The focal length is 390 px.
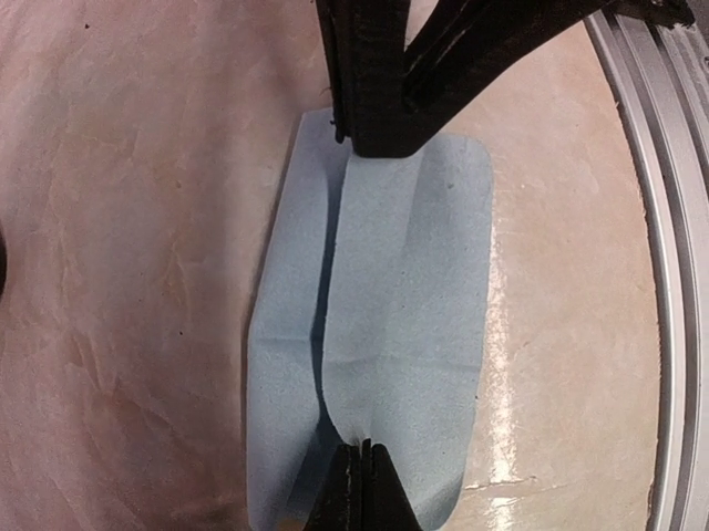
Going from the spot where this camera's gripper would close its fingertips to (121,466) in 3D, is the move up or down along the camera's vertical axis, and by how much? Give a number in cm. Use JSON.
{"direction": "down", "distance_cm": 2.3}

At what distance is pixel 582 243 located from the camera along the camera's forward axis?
0.12 meters

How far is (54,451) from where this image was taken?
0.373 feet

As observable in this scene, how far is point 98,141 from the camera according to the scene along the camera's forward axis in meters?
0.13

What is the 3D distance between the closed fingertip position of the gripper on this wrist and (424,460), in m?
0.03

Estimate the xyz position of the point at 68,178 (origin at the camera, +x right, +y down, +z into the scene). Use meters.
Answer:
(-0.117, -0.036, 0.127)

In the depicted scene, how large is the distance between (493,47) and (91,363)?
156mm

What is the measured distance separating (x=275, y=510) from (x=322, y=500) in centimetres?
5.8

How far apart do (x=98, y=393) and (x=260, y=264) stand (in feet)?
0.26

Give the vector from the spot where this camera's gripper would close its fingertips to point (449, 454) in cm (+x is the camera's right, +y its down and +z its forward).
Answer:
(2.9, 1.0, 2.0)

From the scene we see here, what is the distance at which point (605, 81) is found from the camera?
0.428 feet

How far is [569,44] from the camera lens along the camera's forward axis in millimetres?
133

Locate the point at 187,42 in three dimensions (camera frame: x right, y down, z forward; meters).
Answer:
(-0.070, -0.093, 0.134)

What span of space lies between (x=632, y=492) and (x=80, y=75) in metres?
0.30

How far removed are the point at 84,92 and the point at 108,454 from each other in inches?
5.93

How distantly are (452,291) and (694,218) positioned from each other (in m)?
0.12

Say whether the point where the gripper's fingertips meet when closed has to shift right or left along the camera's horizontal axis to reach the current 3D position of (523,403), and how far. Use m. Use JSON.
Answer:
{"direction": "right", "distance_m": 0.054}

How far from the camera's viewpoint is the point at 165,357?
119mm

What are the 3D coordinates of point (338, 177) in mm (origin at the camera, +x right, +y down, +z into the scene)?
(-5, -27, 119)

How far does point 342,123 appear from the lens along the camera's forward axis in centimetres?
8.4

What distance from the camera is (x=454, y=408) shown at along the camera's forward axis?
0.380 feet

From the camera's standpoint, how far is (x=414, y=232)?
0.12m
